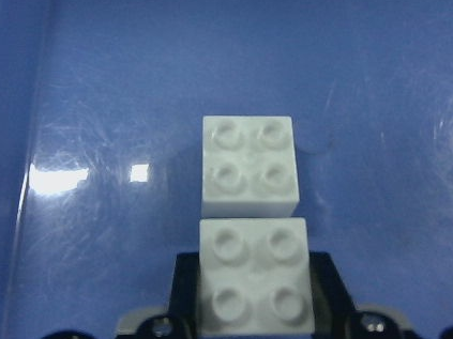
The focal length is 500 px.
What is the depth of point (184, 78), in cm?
20.8
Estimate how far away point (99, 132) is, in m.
0.19
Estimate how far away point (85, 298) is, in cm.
16.5
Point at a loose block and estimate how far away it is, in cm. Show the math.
Pixel: (248, 160)
Edges: (202, 166), (296, 166)
Size in pixels = 296 - 202 = 94 px
Physical size ≈ 3.2 cm
Depth = focal length · physical size / size in pixels = 500 · 3.2 / 94 = 17.0 cm
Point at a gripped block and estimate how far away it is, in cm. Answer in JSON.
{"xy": [256, 279], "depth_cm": 14.1}
